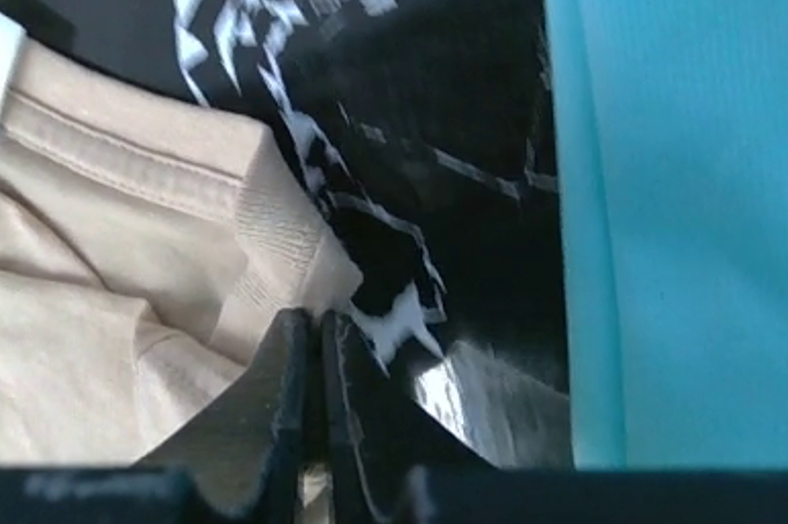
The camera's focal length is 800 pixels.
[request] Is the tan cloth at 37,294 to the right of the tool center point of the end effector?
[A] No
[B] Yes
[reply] A
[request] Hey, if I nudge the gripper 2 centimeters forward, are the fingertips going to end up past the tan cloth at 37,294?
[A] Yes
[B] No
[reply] B
